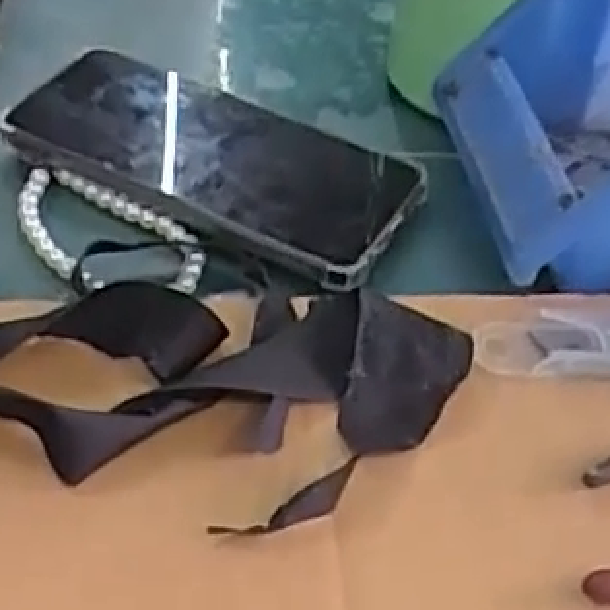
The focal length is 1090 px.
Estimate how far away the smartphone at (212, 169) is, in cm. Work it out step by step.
Edges: (22, 100), (394, 238)
True span parallel to the image plane ≈ 15.9 cm
Span in pixels = √((394 − 22)² + (238 − 100)²) = 397 px
Depth = focal length × true span / span in pixels = 1090 × 15.9 / 397 = 43.7 cm
